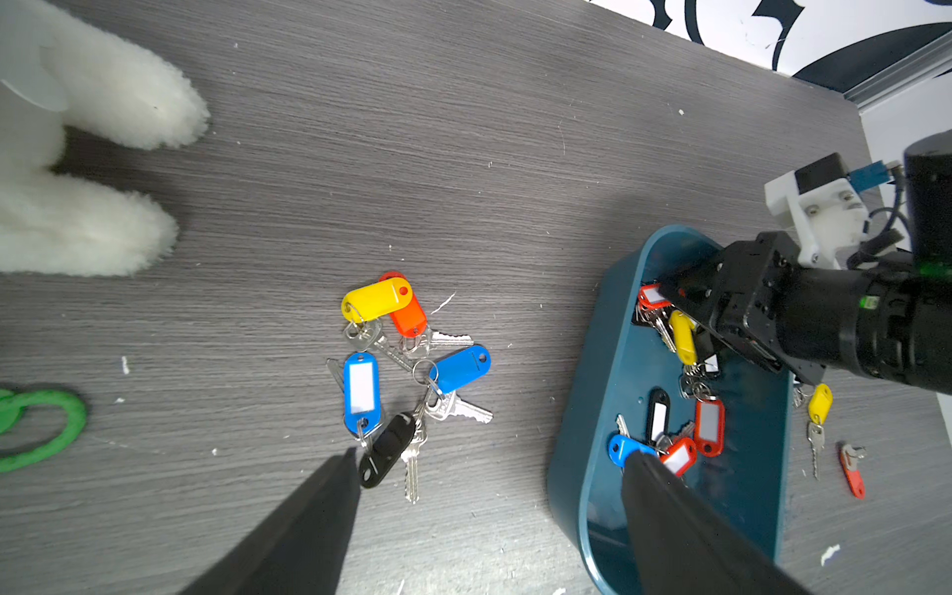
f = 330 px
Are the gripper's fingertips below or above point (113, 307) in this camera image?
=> Below.
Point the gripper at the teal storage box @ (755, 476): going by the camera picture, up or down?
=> Down.
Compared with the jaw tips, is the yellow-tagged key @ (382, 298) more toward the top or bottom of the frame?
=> Top.
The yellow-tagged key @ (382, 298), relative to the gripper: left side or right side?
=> Left.
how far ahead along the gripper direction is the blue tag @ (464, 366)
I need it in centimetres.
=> 13.4 centimetres.
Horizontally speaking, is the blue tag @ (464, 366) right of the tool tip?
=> Nope.
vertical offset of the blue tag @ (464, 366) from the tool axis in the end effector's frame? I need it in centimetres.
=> 7.4 centimetres down.
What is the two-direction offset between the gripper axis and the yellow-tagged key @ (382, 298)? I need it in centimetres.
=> 7.1 centimetres left / 2.4 centimetres down.
